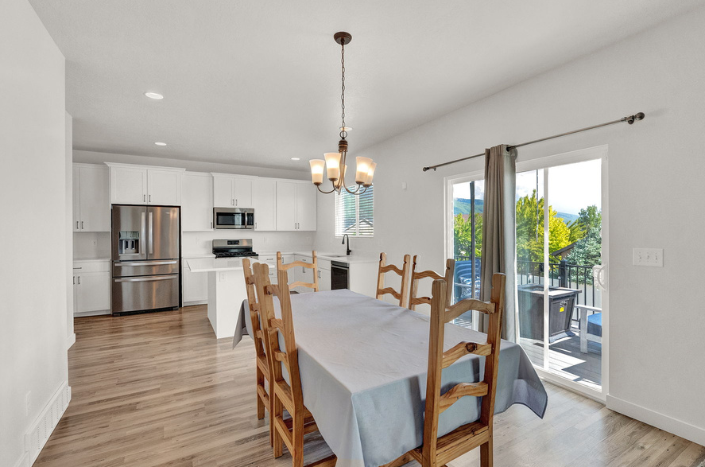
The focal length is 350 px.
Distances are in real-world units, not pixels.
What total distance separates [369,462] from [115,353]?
375 cm

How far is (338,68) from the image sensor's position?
2.91m

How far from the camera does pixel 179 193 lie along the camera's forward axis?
241 inches

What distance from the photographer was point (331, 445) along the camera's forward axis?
1319 millimetres

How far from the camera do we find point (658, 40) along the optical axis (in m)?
2.24

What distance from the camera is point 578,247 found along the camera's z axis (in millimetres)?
2797

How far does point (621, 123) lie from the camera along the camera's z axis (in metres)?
2.41

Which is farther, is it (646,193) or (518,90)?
(518,90)

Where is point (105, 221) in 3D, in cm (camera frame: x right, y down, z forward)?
(-387, -18, 575)

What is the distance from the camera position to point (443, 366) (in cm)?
127

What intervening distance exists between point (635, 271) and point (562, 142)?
43.9 inches

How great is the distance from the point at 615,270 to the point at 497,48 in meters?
1.82

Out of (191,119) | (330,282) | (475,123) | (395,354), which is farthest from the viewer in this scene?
(330,282)

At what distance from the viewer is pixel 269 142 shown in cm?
520

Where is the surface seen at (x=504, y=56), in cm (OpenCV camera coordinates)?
(115, -134, 265)

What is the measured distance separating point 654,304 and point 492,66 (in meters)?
2.09

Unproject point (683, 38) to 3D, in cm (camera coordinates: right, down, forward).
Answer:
(206, -121, 212)

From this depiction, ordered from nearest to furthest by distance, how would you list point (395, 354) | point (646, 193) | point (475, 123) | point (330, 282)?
point (395, 354)
point (646, 193)
point (475, 123)
point (330, 282)

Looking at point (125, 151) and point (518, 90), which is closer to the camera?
point (518, 90)

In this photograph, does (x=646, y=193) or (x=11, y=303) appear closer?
(x=11, y=303)

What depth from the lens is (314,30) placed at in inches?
93.6

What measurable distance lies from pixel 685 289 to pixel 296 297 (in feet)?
8.70

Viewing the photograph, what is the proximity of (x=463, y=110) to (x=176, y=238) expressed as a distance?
493 cm
